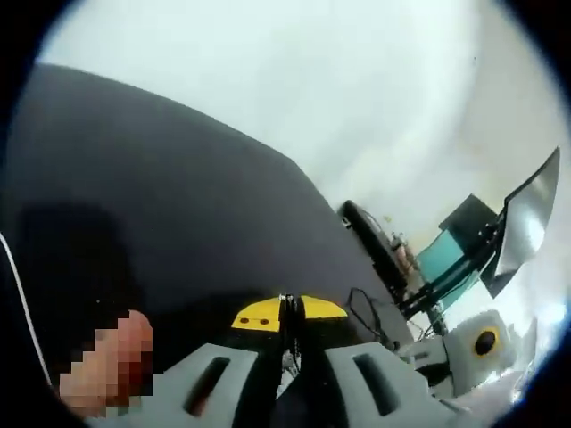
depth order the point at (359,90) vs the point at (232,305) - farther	The point at (359,90).
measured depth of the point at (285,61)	0.303 m.
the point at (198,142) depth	0.226 m.
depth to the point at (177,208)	0.131 m.
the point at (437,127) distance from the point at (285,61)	1.290 m.
